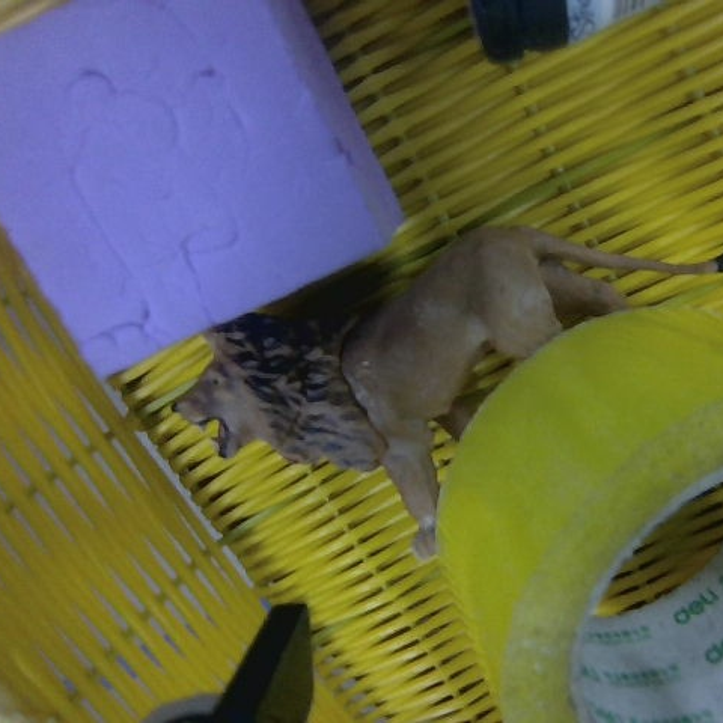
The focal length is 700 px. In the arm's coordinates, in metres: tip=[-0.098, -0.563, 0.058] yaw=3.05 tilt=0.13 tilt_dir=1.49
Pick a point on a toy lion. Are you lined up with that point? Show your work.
Toy lion: at (419, 347)
Where the gripper would land: (519, 615)
Error right in the picture: about -0.022 m
Error up in the picture: about 0.060 m
Picture right, in the arm's axes = (cos(yaw), sin(yaw)) = (cos(3.05), sin(3.05)) = (-0.996, 0.091)
Picture up, in the arm's axes = (-sin(yaw), cos(yaw)) = (-0.091, -0.996)
Move = error right * picture right + error up * picture up = -0.022 * (-0.996, 0.091) + 0.060 * (-0.091, -0.996) = (0.016, -0.062) m
Target = tip + move = (-0.098, -0.563) + (0.016, -0.062) = (-0.082, -0.625) m
Length of the move = sqrt(0.016^2 + (-0.062)^2) = 0.064 m
Lined up (within 0.02 m)? 0.064 >= 0.02, so no
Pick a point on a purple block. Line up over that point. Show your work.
Purple block: at (163, 167)
Where the gripper would land: (519, 615)
Error right in the picture: about -0.062 m
Error up in the picture: about 0.101 m
Picture right, in the arm's axes = (cos(yaw), sin(yaw)) = (cos(3.05), sin(3.05)) = (-0.996, 0.091)
Picture up, in the arm's axes = (-sin(yaw), cos(yaw)) = (-0.091, -0.996)
Move = error right * picture right + error up * picture up = -0.062 * (-0.996, 0.091) + 0.101 * (-0.091, -0.996) = (0.053, -0.106) m
Target = tip + move = (-0.098, -0.563) + (0.053, -0.106) = (-0.045, -0.669) m
Length of the move = sqrt(0.053^2 + (-0.106)^2) = 0.119 m
Lined up to begin with (within 0.02 m)? 0.119 >= 0.02, so no
